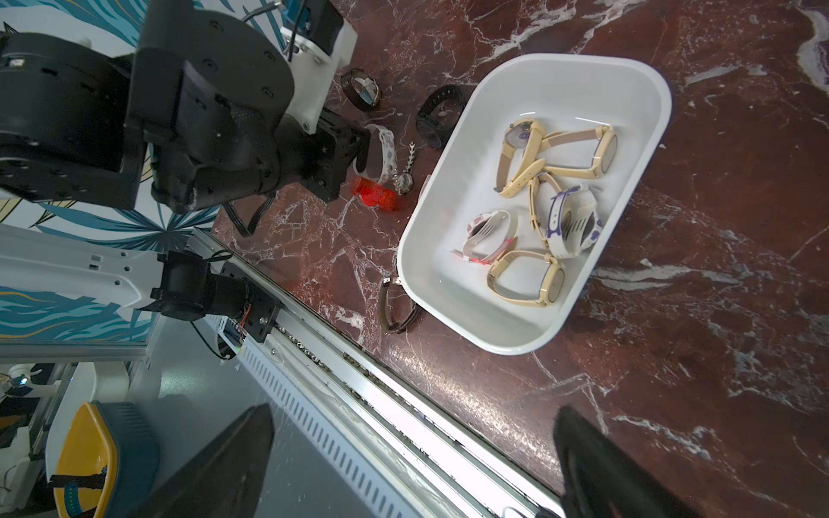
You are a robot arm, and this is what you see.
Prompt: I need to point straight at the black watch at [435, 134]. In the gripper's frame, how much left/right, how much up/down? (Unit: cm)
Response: Right by 3 cm, up by 5 cm

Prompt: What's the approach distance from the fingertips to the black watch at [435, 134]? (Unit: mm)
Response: About 317 mm

